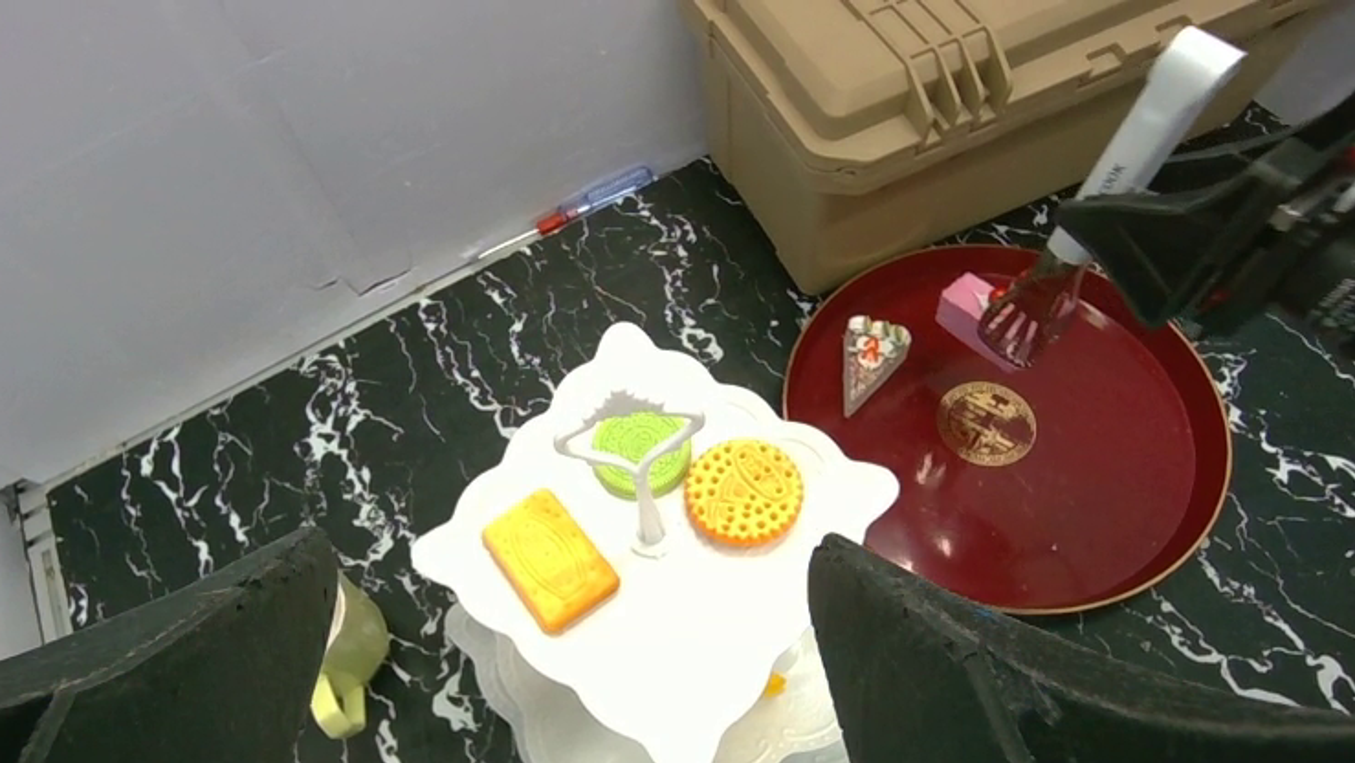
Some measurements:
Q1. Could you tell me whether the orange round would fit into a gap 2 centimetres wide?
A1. No.

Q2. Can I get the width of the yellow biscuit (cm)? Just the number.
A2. 3.6

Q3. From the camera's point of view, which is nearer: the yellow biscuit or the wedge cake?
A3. yellow biscuit

